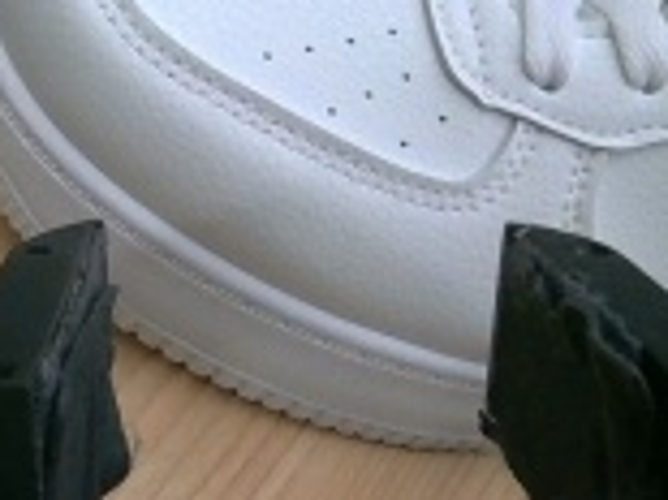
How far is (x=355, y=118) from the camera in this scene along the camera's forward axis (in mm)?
149

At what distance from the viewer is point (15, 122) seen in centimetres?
14.9

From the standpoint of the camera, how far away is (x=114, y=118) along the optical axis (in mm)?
143

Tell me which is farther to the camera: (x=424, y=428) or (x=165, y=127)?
(x=424, y=428)

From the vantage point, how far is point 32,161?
0.493 feet

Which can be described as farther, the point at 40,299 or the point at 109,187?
the point at 109,187

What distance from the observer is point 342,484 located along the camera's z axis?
0.179 meters

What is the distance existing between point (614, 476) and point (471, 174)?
0.251ft

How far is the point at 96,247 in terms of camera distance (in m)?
0.101

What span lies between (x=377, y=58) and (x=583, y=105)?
3.4 centimetres

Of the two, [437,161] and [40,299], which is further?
[437,161]

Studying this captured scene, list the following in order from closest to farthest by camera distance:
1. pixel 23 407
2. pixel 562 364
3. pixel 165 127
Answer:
1. pixel 23 407
2. pixel 562 364
3. pixel 165 127

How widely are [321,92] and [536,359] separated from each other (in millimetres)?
65

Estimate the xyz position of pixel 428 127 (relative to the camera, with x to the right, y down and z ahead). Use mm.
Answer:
(14, -19, 152)

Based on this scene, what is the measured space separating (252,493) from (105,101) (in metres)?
0.076

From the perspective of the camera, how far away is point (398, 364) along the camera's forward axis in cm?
16.5

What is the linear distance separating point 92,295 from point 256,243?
0.059m

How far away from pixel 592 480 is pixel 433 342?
2.99 inches

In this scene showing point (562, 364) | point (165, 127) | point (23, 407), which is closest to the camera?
point (23, 407)

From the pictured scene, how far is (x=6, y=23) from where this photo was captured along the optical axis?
14.9 cm

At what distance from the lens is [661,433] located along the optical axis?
3.08 inches

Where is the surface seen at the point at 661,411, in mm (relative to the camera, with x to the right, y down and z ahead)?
(26, 13, 78)

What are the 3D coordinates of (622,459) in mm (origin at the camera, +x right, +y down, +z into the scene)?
(24, 18, 83)
